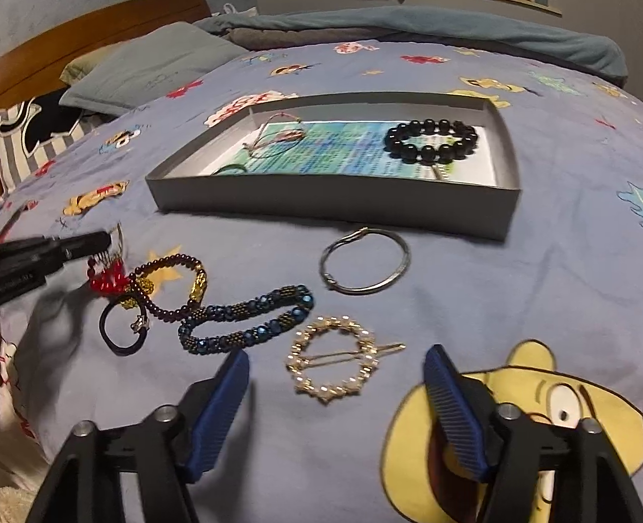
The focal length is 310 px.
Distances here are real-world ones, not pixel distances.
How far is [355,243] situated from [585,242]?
0.496ft

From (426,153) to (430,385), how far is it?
0.617 feet

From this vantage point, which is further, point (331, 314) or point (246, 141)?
point (246, 141)

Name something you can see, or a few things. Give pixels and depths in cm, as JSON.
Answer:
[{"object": "pearl hair clip", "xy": [335, 359], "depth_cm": 12.9}, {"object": "tray", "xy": [338, 207], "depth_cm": 18.6}]

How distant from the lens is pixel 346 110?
1.053ft

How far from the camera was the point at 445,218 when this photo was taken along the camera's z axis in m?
0.162

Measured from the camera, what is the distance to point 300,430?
0.368 feet

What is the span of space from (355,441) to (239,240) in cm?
14.3

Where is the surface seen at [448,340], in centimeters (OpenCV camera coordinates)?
(5.4, 3.3, 12.0)

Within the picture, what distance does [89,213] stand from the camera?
29.2 centimetres

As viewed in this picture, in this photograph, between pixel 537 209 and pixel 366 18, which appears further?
pixel 366 18

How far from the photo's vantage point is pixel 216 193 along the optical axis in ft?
0.710

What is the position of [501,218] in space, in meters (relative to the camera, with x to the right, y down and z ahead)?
(0.098, -0.024, 0.147)

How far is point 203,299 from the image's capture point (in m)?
0.172

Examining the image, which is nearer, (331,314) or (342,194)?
(331,314)

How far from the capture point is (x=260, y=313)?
156 mm

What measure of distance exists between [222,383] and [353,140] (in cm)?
26.0

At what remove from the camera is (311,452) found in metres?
0.105
